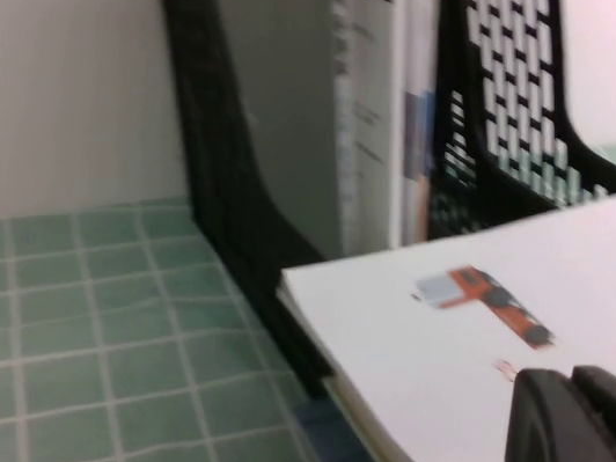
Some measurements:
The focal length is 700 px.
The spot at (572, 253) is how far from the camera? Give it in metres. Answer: 0.36 m
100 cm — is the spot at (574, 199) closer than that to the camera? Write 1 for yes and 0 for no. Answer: 1
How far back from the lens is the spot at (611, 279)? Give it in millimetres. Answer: 348 mm
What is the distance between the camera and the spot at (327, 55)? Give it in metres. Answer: 0.30 m
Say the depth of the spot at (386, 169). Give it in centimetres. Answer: 32 cm
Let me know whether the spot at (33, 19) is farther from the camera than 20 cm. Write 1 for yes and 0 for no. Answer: 1
